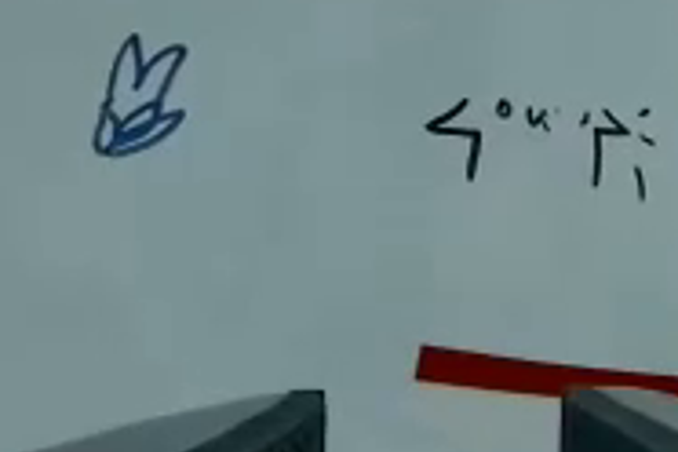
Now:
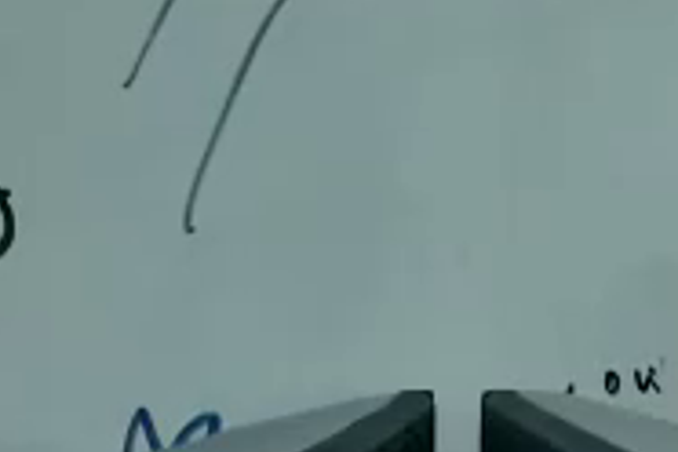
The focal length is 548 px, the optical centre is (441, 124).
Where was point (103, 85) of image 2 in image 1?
out of view
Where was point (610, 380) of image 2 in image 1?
[507, 112]
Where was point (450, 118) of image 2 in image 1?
out of view
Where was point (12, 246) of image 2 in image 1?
out of view
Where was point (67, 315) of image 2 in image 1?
out of view
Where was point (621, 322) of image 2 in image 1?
[527, 72]
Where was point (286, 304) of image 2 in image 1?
out of view
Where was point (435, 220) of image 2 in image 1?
out of view
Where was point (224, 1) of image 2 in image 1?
out of view
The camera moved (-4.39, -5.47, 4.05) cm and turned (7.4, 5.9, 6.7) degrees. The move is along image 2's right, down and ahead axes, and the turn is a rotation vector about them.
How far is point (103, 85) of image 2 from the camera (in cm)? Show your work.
Match in image 1: out of view, so can't triangulate
Depth by eye ~ 12.7 cm
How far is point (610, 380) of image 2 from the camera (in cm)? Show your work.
Match in image 1: (507, 112)
Lens distortion: too large to triangulate
Depth by eye ~ 14.4 cm
